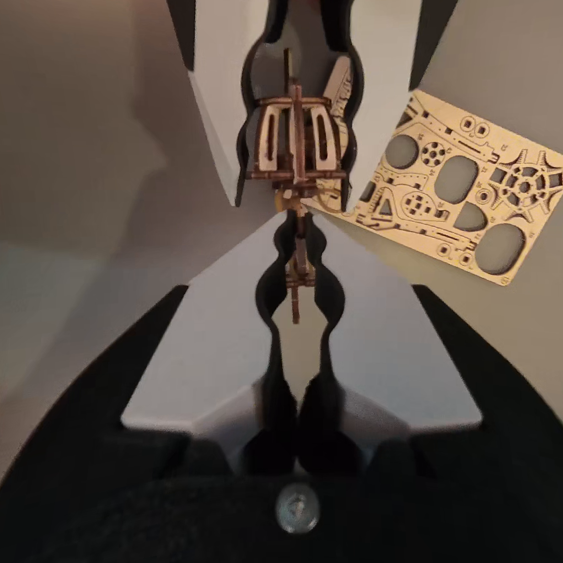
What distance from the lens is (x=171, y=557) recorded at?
1.93 inches

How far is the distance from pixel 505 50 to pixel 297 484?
257 millimetres

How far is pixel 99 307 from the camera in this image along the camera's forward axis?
286 millimetres

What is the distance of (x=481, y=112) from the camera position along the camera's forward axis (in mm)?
214

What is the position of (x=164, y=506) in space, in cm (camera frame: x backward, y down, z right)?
(-5.3, 3.0, -1.5)

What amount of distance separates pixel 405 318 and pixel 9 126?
0.282m

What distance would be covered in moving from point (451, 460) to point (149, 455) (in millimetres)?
48

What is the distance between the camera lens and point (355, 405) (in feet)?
0.227

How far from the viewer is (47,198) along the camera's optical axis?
260 millimetres

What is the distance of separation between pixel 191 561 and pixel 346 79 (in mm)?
233

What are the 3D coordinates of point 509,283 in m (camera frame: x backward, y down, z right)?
(-0.250, 0.000, 0.162)

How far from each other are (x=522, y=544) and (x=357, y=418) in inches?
1.14

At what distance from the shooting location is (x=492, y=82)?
0.207 meters

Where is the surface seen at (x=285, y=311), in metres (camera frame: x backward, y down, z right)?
(-0.273, 0.020, 0.004)

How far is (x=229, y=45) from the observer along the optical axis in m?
0.129

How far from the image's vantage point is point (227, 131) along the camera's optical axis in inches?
5.92

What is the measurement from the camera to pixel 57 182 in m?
0.255
